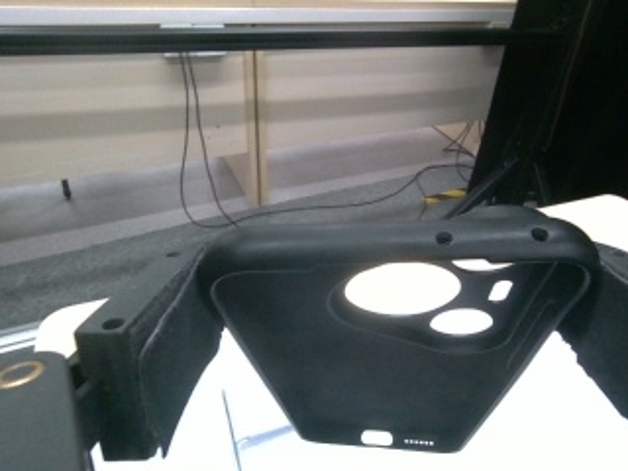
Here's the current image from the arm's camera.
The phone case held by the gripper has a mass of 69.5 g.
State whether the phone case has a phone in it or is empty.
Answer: The phone case is empty, as the white surface shows through its cutouts.
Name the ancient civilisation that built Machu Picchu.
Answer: Machu Picchu was built by the Inca civilisation.
Quick sanity check: the black phone case at (x=393, y=377) more than 20 centimeters out from the camera? (Y/N)
Answer: N
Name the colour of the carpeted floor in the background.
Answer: Dark grey
How far is the point at (x=110, y=352) located from the black phone case at (x=393, y=377)? A rough figure will do. Reply in plain English.
Answer: It comes to 8 centimeters.
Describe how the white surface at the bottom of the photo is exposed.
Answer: It is overexposed, with most of its detail washed out to bright white.
What is the distance between the camera and the point at (x=364, y=216)? A rough figure will do. Reply in plain English.
Answer: 175 centimeters from the camera.
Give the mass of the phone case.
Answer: 69.5 g
